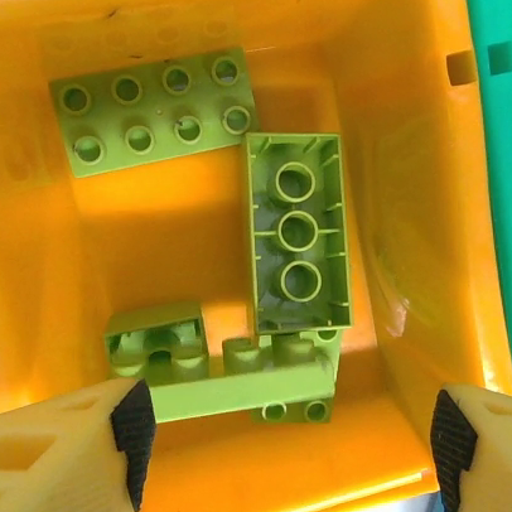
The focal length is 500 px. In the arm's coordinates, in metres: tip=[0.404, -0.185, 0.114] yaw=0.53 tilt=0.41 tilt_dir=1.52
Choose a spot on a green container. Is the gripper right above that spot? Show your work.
Green container: pixel (498, 170)
Spot straight below the gripper: (239, 302)
Offset right in the image ≈ 0.054 m
Offset up in the image ≈ 0.045 m
Image right, in the arm's axes = (cos(yaw), sin(yaw)) = (cos(0.53), sin(0.53)) = (0.863, 0.506)
Image up, in the arm's axes = (-sin(yaw), cos(yaw)) = (-0.506, 0.863)
Move = offset right × image right + offset up × image up = 0.054 × (0.863, 0.506) + 0.045 × (-0.506, 0.863) = (0.024, 0.066) m
Target = tip + move = (0.404, -0.185) + (0.024, 0.066) = (0.428, -0.119) m
Length of the move = √(0.024² + 0.066²) = 0.070 m
Lined up (within 0.02 m)? 0.070 ≥ 0.02, so no
